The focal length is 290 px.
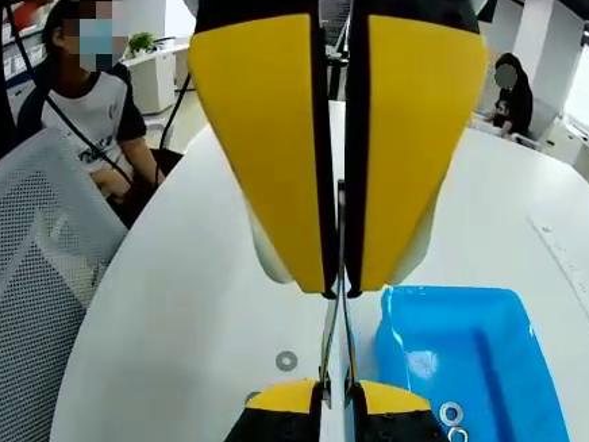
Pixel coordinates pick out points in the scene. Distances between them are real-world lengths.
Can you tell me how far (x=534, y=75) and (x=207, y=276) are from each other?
4.29m

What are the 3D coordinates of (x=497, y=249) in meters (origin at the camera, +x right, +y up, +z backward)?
(0.253, -0.030, -0.292)

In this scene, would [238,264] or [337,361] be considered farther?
[238,264]

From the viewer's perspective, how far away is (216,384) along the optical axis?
0.564 feet

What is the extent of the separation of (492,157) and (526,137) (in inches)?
64.75

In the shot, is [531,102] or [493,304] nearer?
[493,304]

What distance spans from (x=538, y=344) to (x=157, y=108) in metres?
3.54

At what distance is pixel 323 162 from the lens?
44 millimetres

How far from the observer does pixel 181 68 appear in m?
3.36

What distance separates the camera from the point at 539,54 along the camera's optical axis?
2200 mm

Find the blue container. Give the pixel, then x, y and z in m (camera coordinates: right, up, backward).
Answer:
(500, 329), at (0.167, -0.087, -0.178)

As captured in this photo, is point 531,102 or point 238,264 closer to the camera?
point 238,264

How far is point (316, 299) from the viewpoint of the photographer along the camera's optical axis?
0.765 feet

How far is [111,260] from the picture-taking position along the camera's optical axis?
0.907 feet

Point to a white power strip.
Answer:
[576, 273]

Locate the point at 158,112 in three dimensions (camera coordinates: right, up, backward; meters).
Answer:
(-1.605, 1.267, -2.896)

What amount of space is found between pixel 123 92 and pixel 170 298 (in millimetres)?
687

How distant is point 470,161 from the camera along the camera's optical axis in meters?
0.50

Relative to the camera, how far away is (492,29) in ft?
8.76
